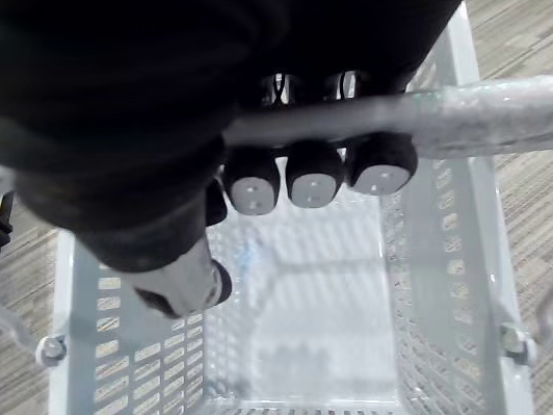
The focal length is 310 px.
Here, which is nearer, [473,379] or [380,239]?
[473,379]

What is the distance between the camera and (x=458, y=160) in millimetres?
151

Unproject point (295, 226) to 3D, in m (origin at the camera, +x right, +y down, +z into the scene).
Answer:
(0.021, 0.022, 0.364)

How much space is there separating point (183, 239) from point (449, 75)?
151mm

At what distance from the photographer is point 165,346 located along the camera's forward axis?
0.849 feet

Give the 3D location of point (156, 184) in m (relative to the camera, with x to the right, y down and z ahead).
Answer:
(-0.022, -0.004, 0.056)

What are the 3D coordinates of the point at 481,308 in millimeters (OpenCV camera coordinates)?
(85, 42, 135)

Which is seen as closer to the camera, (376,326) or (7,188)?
(7,188)

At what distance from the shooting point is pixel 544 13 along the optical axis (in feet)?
3.22

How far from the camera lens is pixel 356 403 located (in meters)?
0.30

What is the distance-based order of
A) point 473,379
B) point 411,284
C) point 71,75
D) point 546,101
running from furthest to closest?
point 411,284 > point 473,379 > point 546,101 > point 71,75

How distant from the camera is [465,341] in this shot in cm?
15.1

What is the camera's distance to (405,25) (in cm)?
7.1

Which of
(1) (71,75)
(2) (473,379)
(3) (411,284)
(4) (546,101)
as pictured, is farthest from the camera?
(3) (411,284)

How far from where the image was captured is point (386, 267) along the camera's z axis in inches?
13.17

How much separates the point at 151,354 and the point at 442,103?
255 millimetres

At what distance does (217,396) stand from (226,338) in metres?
0.06

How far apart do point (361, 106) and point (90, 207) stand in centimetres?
6.7

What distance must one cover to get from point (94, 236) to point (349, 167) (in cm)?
6.8

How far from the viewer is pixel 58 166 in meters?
0.05

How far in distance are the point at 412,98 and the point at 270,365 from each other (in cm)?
31.1

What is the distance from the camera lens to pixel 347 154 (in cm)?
9.3
